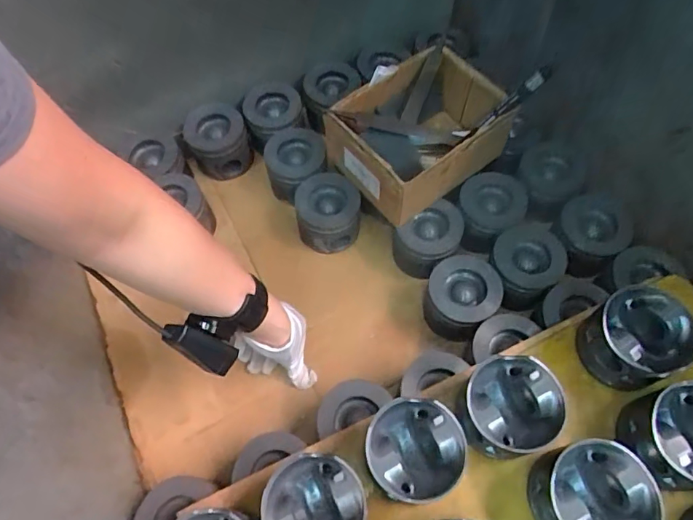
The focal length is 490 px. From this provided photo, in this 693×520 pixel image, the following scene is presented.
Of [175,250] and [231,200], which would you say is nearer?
[175,250]

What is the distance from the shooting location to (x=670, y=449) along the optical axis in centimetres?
42.6

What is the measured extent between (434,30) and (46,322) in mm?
776

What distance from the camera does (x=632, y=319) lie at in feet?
1.710

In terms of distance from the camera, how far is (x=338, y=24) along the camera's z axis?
919mm

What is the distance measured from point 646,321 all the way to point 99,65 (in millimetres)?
730

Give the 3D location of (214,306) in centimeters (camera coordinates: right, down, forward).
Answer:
(-11.8, 4.2, 43.2)

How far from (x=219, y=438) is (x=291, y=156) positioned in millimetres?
395

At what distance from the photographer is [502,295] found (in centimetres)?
59.8

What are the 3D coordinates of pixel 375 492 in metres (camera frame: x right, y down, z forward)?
(0.029, 0.230, 0.479)

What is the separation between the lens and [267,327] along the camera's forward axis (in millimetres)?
507

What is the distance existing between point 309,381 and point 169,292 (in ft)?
0.904

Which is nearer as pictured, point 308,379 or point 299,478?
point 299,478

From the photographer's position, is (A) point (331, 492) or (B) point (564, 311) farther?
(B) point (564, 311)

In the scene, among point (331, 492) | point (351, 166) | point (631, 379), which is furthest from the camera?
point (351, 166)

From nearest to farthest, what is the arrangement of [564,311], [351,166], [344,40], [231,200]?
[564,311]
[351,166]
[231,200]
[344,40]

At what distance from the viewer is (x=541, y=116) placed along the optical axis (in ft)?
2.383

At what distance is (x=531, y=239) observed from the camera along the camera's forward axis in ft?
2.124

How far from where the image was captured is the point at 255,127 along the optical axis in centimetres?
72.7

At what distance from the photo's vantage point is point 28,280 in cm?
52.0

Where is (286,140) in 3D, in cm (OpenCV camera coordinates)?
(-9.0, -18.0, 73.2)

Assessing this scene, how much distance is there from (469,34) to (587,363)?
608 millimetres

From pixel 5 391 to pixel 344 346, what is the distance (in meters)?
0.376
